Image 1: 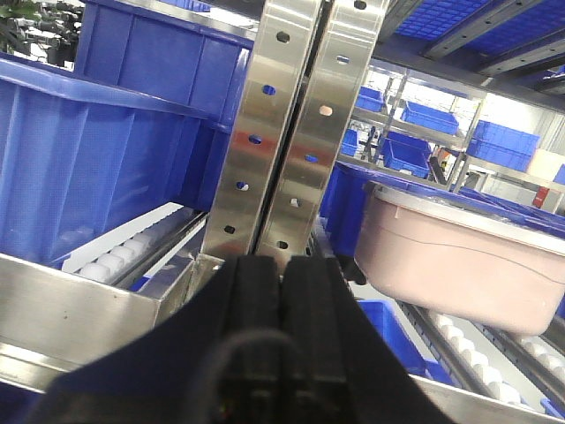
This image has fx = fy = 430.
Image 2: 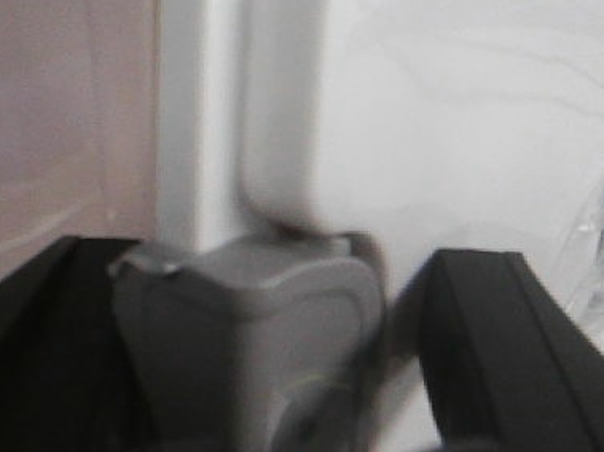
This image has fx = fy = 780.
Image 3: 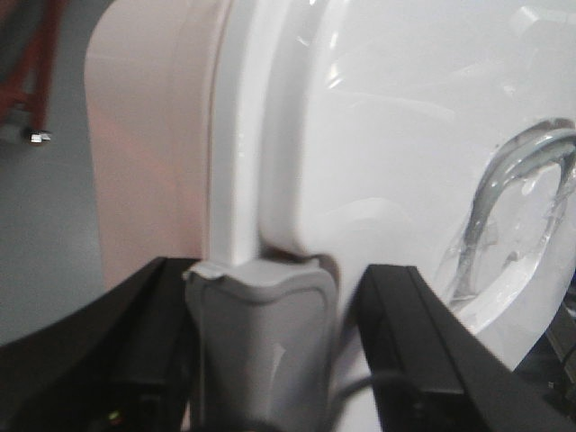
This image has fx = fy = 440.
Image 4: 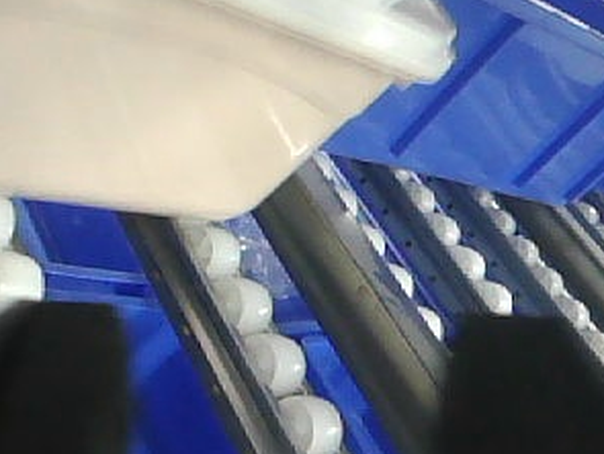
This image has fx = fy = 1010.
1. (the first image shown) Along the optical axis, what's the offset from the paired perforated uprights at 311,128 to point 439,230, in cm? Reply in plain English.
The depth gap between the paired perforated uprights at 311,128 and the farther point 439,230 is 10.4 cm.
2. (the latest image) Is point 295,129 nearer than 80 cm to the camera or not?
yep
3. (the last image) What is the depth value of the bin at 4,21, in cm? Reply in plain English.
The estimated depth of the bin at 4,21 from the camera is 29.1 cm.
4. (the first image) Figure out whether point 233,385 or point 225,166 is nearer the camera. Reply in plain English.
Between point 225,166 and point 233,385, the one closer to the camera is point 233,385.
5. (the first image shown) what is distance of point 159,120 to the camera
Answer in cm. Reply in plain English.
Measured from the camera, point 159,120 is 54.6 cm away.
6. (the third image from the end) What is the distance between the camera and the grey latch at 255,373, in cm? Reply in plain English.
Measured from the camera, the grey latch at 255,373 is 8.9 cm away.
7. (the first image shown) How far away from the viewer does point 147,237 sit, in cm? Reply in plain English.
As far as I can tell, point 147,237 is 58.0 cm from the camera.
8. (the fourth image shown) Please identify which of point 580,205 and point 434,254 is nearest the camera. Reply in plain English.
When point 580,205 and point 434,254 are compared by distance to the camera, the closer is point 434,254.
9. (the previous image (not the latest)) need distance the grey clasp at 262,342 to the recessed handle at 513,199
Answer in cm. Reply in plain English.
The straight-line distance between the grey clasp at 262,342 and the recessed handle at 513,199 is 12.5 cm.
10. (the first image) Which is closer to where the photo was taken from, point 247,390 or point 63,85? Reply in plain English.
Weighing point 247,390 against point 63,85 for camera distance, the nearer is point 247,390.
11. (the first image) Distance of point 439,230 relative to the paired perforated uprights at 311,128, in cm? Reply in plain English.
The paired perforated uprights at 311,128 and point 439,230 sit about 22.8 cm from each other.
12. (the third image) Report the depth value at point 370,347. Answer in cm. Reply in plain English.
Along the camera's viewing axis, point 370,347 is 10.3 cm out.
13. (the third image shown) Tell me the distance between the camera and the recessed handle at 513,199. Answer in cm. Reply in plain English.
As far as I can tell, the recessed handle at 513,199 is 16.9 cm from the camera.
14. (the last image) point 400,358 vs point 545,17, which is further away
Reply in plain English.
Depth comparison of point 400,358 and point 545,17: the farther is point 545,17.
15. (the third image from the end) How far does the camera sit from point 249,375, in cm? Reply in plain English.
Point 249,375 appears at a camera distance of 8.9 cm.
